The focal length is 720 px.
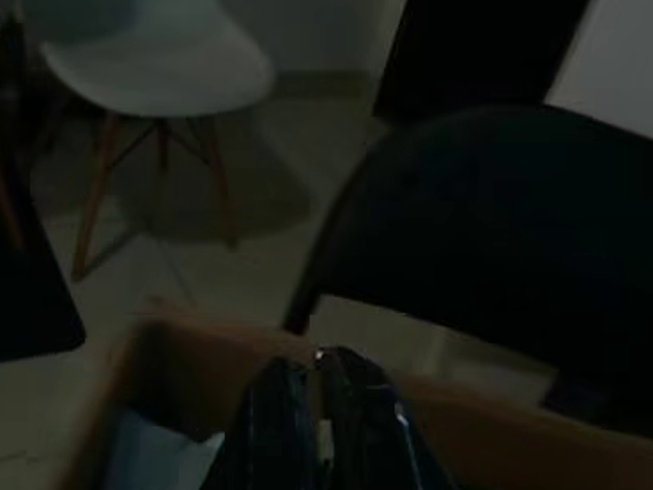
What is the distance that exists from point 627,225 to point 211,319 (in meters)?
0.299

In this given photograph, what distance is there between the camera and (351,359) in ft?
0.325

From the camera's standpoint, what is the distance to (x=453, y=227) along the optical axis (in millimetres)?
544

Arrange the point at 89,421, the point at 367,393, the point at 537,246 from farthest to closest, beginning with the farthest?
the point at 537,246 → the point at 89,421 → the point at 367,393

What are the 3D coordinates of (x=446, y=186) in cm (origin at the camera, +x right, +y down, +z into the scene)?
(8.7, -4.2, 54.3)

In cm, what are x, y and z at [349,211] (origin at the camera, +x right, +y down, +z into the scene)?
(1.7, -2.5, 55.6)

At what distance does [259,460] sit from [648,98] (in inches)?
22.46

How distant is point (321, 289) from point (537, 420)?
0.180 meters

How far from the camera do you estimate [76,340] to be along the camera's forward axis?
1142mm

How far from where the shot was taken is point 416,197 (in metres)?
0.546

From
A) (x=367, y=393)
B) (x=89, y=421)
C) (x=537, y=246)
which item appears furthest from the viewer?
(x=537, y=246)

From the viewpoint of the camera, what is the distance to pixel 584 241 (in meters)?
0.534

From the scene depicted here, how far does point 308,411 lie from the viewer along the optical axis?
0.286ft

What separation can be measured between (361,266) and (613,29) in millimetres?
271

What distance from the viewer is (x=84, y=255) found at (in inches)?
49.88

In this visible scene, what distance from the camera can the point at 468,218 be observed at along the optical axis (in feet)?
1.780

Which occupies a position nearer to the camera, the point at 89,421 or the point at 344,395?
the point at 344,395

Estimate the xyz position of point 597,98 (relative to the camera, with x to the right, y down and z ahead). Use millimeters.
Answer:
(215, -117, 607)

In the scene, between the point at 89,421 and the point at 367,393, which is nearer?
the point at 367,393

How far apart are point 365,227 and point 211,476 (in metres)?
0.474

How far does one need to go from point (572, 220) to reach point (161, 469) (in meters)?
0.333

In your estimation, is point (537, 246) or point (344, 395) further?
point (537, 246)

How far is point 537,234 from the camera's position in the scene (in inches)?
21.17
